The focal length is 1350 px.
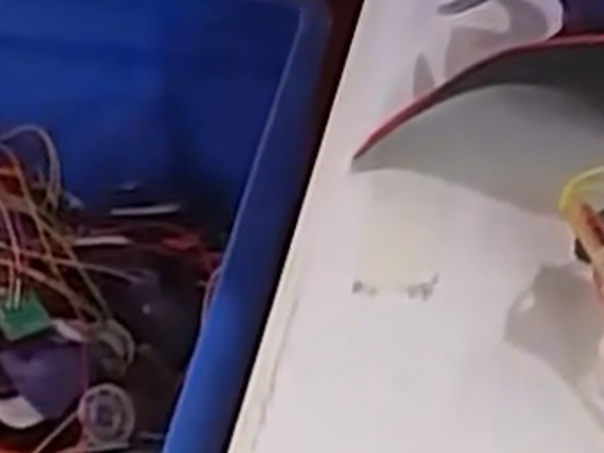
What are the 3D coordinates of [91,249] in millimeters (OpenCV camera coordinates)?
(-99, 11, 635)

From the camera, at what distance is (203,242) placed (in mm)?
633

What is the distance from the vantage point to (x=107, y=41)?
66.6cm

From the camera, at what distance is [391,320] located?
318mm

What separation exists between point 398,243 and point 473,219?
0.77 inches

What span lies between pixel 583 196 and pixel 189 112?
0.385 m

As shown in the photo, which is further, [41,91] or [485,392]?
[41,91]

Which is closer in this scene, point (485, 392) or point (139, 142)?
point (485, 392)

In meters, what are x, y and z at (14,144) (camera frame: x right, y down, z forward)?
(-0.147, -0.042, 0.690)

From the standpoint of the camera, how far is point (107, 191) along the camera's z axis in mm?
703

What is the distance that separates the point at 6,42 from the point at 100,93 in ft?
0.173

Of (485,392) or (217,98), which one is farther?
(217,98)

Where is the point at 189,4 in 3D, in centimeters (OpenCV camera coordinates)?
(-5.3, -10.5, 64.5)

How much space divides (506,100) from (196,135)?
34.1 cm

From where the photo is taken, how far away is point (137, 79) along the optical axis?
676 millimetres

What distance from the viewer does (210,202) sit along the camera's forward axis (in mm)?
661

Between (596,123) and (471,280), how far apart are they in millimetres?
72

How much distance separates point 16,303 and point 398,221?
30.9 cm

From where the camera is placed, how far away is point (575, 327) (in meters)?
0.318

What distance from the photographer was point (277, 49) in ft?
2.079

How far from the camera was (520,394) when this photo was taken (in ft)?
0.999
